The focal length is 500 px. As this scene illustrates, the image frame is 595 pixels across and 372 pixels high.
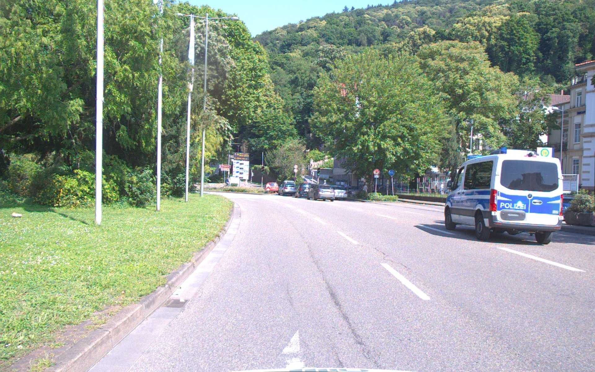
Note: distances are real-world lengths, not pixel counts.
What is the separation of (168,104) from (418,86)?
3703cm

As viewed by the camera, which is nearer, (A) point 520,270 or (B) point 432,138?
(A) point 520,270

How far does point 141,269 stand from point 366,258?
473 centimetres

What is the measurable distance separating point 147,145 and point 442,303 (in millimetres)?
17087

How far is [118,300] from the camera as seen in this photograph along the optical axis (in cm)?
555

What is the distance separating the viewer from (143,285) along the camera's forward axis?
633 centimetres

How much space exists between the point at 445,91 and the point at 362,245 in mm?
54536

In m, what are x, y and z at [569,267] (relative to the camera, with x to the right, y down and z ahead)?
(5.00, 1.52, 9.37)

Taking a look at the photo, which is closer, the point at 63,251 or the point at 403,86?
the point at 63,251

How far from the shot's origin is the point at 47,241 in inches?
372

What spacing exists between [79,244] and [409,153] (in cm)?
4310

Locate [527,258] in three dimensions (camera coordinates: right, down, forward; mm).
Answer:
(4717, 1505, 10489)

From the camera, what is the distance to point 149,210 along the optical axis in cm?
2001

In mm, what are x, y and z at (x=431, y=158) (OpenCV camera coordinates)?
(13829, -2482, 53391)

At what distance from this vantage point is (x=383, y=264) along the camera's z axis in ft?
31.0

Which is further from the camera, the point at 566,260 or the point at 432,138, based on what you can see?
the point at 432,138

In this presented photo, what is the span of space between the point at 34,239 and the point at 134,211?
9.54 m

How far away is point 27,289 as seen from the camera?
582 centimetres

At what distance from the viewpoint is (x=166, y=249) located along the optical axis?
9.08 meters

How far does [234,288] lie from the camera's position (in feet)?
23.9

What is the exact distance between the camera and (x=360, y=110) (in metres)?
49.9

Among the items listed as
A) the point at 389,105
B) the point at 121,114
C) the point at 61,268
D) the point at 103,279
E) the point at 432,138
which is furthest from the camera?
the point at 432,138

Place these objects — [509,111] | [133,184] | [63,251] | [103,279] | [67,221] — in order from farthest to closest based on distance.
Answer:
[509,111] > [133,184] > [67,221] > [63,251] > [103,279]
